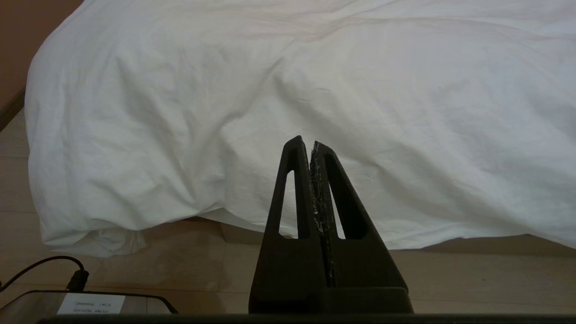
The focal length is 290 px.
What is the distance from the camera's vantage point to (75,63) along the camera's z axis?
1.147 ft

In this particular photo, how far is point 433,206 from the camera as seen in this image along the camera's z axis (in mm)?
359

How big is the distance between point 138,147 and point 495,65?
41.9cm

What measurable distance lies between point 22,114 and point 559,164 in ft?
4.936

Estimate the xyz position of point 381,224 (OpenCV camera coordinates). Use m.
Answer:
(0.123, 0.080, 0.386)

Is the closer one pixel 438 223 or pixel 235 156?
pixel 235 156

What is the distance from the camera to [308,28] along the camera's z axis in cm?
34.8

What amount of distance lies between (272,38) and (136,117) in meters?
0.181

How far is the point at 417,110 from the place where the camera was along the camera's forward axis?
0.306 metres

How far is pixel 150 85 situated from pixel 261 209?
18.9 centimetres

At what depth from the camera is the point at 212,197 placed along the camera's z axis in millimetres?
366

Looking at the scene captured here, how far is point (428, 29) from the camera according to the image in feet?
1.118

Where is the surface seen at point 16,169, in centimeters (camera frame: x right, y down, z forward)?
(-87.5, 1.7, 92.6)

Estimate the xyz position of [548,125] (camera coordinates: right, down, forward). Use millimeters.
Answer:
(283, -43, 315)

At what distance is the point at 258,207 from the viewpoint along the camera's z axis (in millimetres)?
355

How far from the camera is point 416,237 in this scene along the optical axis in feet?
1.313

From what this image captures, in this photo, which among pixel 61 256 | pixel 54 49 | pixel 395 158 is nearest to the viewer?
pixel 395 158

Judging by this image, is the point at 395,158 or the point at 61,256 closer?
the point at 395,158

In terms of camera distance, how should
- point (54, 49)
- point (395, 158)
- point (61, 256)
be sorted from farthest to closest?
1. point (61, 256)
2. point (54, 49)
3. point (395, 158)

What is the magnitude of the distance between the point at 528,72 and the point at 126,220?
49.9 cm

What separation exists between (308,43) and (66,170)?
0.314m

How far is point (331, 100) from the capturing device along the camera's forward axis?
29.9 cm

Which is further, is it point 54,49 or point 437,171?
point 54,49
